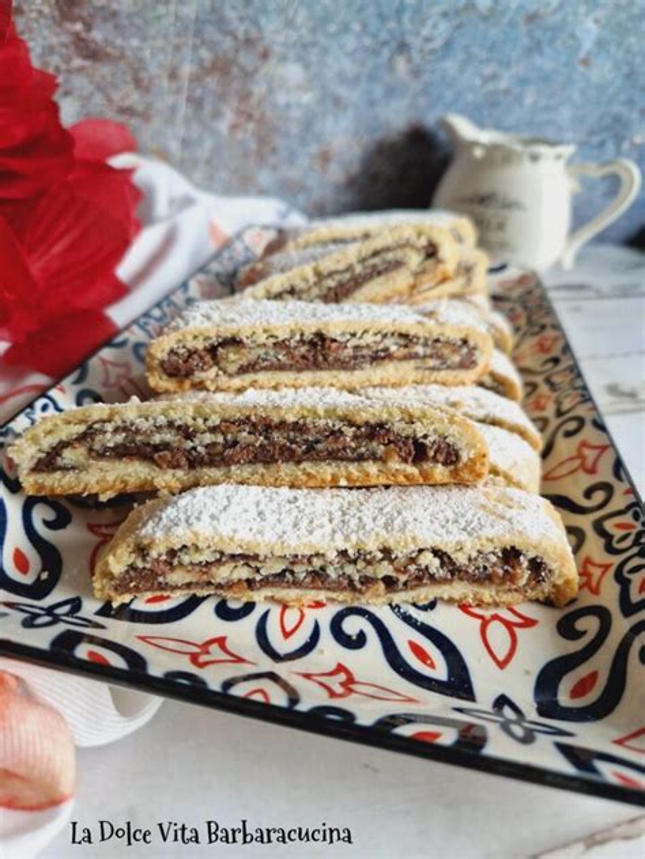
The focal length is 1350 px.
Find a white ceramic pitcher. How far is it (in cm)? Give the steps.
Position in the image: (525, 193)
Endpoints: (449, 169), (615, 218)
Span in the image = √((615 − 449)² + (218 − 169)²) = 173 px
True span ≈ 9.0 cm
Distance from the camera = focal length × true span / span in the image = 1350 × 9.0 / 173 = 70.2 cm
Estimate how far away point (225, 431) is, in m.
0.47
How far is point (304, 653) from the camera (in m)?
0.42
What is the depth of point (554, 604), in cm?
44.7
